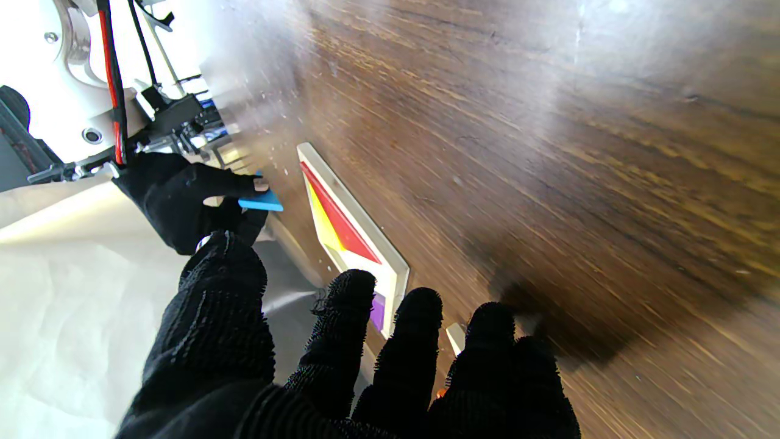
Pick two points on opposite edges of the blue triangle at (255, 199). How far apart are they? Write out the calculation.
True size ≈ 3.5 cm
Endpoints: (241, 198), (278, 201)
Size in the image = √((278 - 241)² + (201 - 198)²) = 37 px
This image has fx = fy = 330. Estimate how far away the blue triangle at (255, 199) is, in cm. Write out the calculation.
Distance from the camera = focal length × true size / size in the image = 330 × 3.5 / 37 = 31.2 cm
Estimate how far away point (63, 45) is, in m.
0.216
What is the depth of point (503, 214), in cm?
13.8
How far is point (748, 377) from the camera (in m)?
0.085
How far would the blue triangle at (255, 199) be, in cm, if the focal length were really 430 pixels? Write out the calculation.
Distance from the camera = focal length × true size / size in the image = 430 × 3.5 / 37 = 40.7 cm
